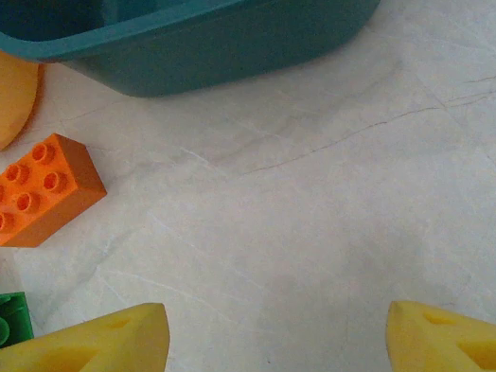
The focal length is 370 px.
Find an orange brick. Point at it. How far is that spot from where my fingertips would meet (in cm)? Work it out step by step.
Where the fingertips would meet: pixel (276, 321), depth: about 9.3 cm
Orange brick: pixel (41, 190), depth: about 16.5 cm
Ahead = object depth - fingertip depth = 16.5 - 9.3 = 7.2 cm
Right of the fingertips: about -10.4 cm
Down from the fingertips: about -3.1 cm
Total distance = sqrt(ahead^2 + right^2 + down^2) = sqrt(7.2^2 + (-10.4)^2 + (-3.1)^2) = 13.0 cm
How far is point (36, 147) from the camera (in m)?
0.166
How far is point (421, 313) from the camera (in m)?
0.080
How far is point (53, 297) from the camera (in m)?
0.175
